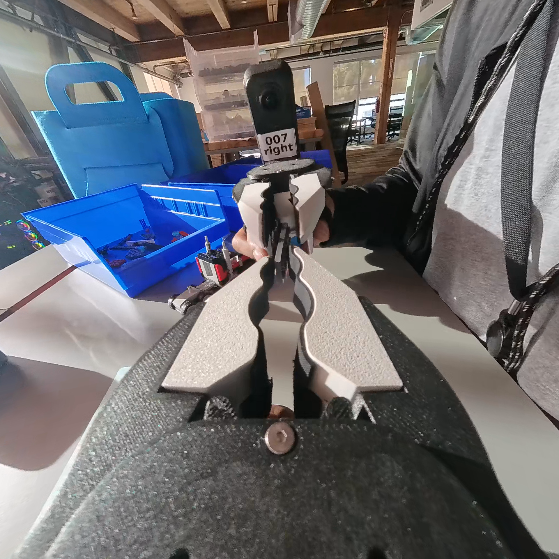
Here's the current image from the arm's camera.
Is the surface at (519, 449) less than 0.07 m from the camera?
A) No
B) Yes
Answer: A
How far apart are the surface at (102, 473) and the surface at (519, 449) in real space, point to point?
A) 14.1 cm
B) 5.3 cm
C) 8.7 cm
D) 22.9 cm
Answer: D
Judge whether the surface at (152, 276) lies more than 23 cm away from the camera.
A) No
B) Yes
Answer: B
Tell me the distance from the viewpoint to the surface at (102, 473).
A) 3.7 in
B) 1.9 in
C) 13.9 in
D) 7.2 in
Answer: B
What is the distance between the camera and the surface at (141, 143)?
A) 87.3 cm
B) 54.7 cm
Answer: B
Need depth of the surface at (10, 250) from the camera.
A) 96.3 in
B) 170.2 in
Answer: A
